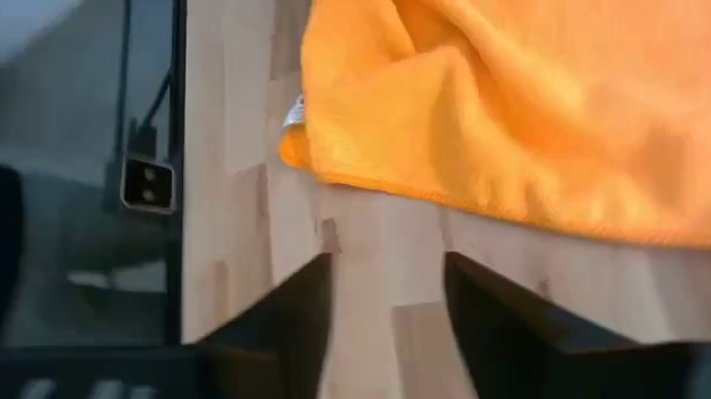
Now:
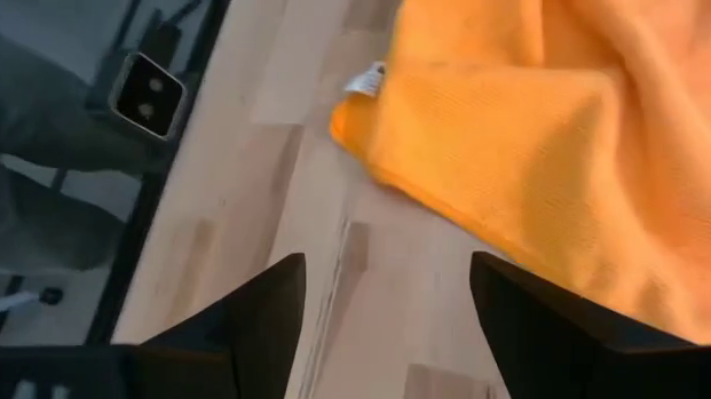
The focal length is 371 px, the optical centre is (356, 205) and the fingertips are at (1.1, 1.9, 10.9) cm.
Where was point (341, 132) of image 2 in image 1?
[292, 158]
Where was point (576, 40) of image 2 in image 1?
[430, 27]
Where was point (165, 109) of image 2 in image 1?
[162, 191]
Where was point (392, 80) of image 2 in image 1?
[310, 106]
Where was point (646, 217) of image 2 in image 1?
[516, 138]
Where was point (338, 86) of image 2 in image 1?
[279, 124]
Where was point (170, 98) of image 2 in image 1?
[163, 182]
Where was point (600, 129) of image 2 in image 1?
[460, 87]
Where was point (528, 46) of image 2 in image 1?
[397, 44]
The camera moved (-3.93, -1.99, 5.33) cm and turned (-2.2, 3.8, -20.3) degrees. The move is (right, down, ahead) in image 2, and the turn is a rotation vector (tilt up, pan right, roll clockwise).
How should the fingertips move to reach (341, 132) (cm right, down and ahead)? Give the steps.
In image 1: (292, 158)
Lens distortion: small
Without the rotation = (292, 158) rotated by (2.2, -3.8, 20.3) degrees = (290, 119)
Disparity in x = 290 − 341 = -51 px
Pixels from centre = 290 − 356 = -66 px
Depth = (focal length × move right − pixels from centre × move ahead) / disparity = (371 × (-3.93) − (-66) × 5.33) / (-51) = (-1458.03 − (-351.78)) / (-51) = -1106.25 / (-51) = 21.7 cm
Right of the camera = (x − centre x) × depth / focal length = (341 − 356) × 21.7 / 371 = -0.9 cm
Down from the camera = (y − centre y) × depth / focal length = (132 − 205) × 21.7 / 371 = -4.3 cm
Offset = (right, down, depth) − fingertips = (-0.9, -4.3, 21.7) − (1.1, 1.9, 10.9) = (-2.0, -6.2, 10.8) cm
Between the fingers? no
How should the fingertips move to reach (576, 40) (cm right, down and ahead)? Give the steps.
In image 1: (430, 27)
Lens distortion: small
Without the rotation = (430, 27) rotated by (2.2, -3.8, 20.3) degrees = (466, 45)
Disparity in x = 466 − 576 = -110 px
Pixels from centre = 466 − 356 = 110 px
Depth = (focal length × move right − pixels from centre × move ahead) / disparity = (371 × (-3.93) − 110 × 5.33) / (-110) = (-1458.03 − 586.3) / (-110) = -2044.33 / (-110) = 18.6 cm
Right of the camera ≈ 11.2 cm
Down from the camera ≈ -8.4 cm
Offset = (right, down, depth) − fingertips = (11.2, -8.4, 18.6) − (1.1, 1.9, 10.9) = (10.1, -10.3, 7.7) cm
Between the fingers? no
